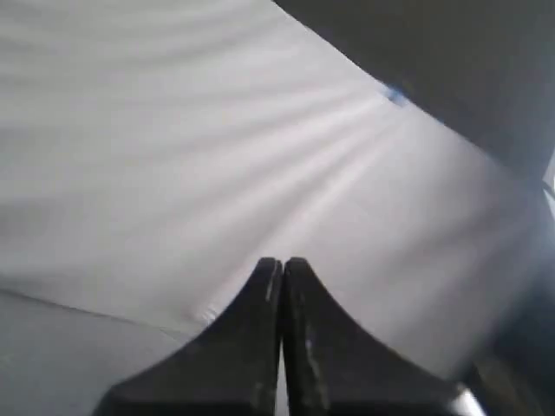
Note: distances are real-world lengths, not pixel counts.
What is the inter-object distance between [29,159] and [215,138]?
210 millimetres

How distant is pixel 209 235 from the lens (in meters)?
0.512

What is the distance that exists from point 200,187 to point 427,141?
347mm

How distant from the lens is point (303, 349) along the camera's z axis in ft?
0.232

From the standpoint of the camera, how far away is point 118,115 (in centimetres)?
50.3

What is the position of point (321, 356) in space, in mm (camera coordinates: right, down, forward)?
(7, 26, 67)

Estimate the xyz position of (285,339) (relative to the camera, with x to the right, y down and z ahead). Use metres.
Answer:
(0.002, 0.035, 0.101)

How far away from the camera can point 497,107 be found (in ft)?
2.293

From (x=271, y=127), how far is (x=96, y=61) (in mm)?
228

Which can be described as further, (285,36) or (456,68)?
(456,68)

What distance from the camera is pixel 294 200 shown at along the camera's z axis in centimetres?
56.6

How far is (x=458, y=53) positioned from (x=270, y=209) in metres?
0.398

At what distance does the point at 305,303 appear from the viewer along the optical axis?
8.8 cm

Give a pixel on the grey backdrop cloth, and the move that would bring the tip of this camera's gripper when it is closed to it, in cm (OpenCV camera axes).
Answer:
(174, 130), offset (-12.9, -10.8, 41.2)

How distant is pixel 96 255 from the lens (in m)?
0.469

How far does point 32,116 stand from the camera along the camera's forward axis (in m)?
0.464

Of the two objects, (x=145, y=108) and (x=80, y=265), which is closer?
(x=80, y=265)

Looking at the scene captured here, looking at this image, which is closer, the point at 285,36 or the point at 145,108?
the point at 145,108
